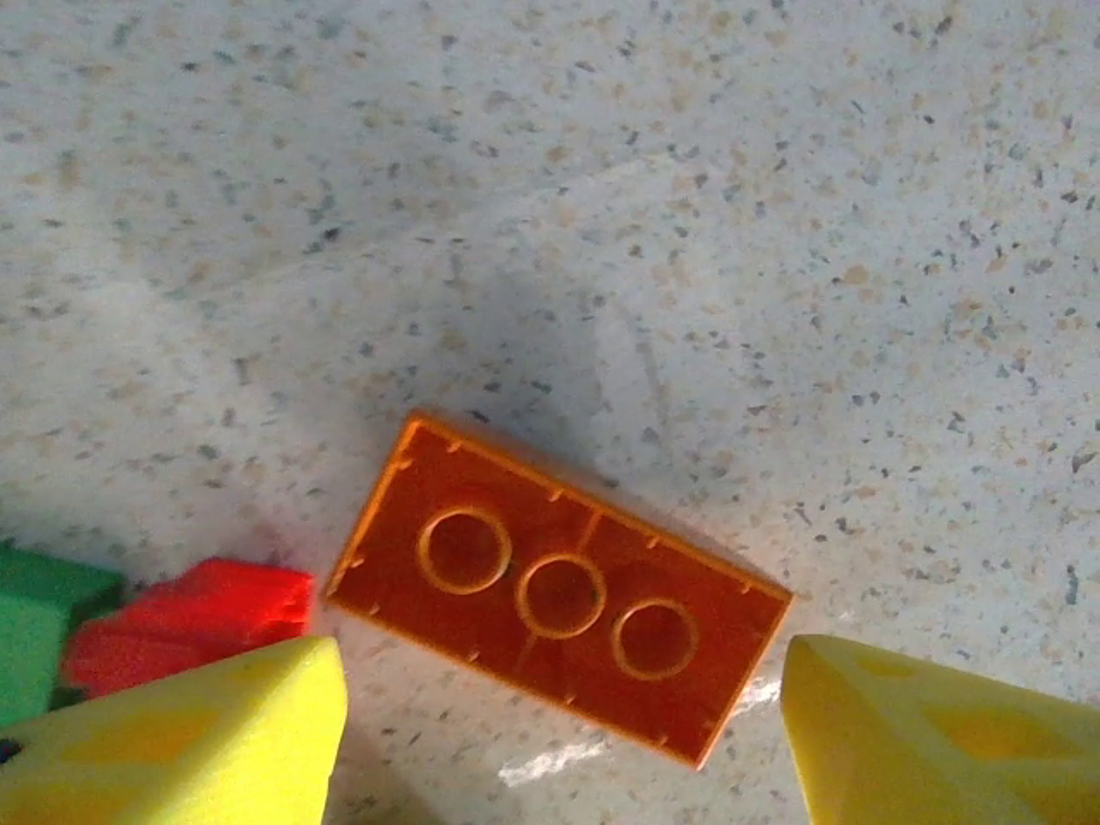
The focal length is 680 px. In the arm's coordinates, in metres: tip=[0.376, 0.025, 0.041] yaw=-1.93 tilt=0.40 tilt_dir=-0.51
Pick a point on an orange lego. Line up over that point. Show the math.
Orange lego: pixel (483, 557)
Going straight down, the gripper lands at: (559, 649)
Error right in the image ≈ -0.011 m
Error up in the image ≈ 0.014 m
Image right, in the arm's axes = (cos(yaw), sin(yaw)) = (cos(-1.93), sin(-1.93)) = (-0.352, -0.936)
Image up, in the arm's axes = (-sin(yaw), cos(yaw)) = (0.936, -0.352)
Move = error right · image right + error up · image up = -0.011 · (-0.352, -0.936) + 0.014 · (0.936, -0.352) = (0.017, 0.005) m
Target = tip + move = (0.376, 0.025) + (0.017, 0.005) = (0.393, 0.030) m
Distance to move = √(0.017² + 0.005²) = 0.018 m
Already lined up (within 0.02 m)? 0.018 < 0.02, so yes
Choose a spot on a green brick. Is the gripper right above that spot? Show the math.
Green brick: pixel (47, 593)
Going straight down, the gripper lands at: (559, 649)
Error right in the image ≈ -0.081 m
Error up in the image ≈ 0.007 m
Image right, in the arm's axes = (cos(yaw), sin(yaw)) = (cos(-1.93), sin(-1.93)) = (-0.352, -0.936)
Image up, in the arm's axes = (-sin(yaw), cos(yaw)) = (0.936, -0.352)
Move = error right · image right + error up · image up = -0.081 · (-0.352, -0.936) + 0.007 · (0.936, -0.352) = (0.035, 0.073) m
Target = tip + move = (0.376, 0.025) + (0.035, 0.073) = (0.411, 0.098) m
Distance to move = √(0.035² + 0.073²) = 0.081 m
Lined up (within 0.02 m)? 0.081 ≥ 0.02, so no
